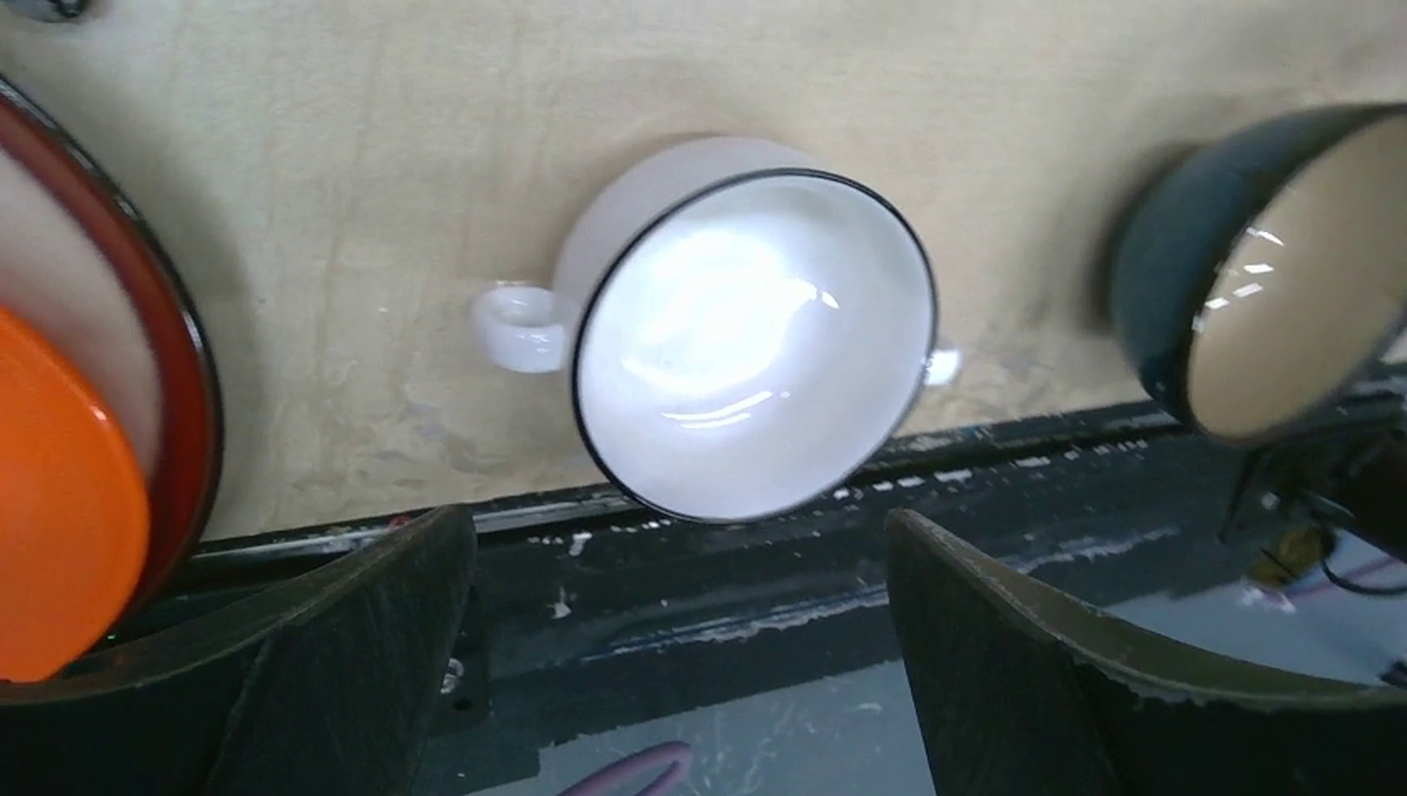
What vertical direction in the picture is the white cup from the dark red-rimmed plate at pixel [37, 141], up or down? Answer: down
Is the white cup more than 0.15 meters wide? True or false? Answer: false
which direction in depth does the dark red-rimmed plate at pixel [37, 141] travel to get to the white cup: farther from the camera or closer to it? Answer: farther
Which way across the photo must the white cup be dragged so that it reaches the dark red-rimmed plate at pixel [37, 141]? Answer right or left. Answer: left
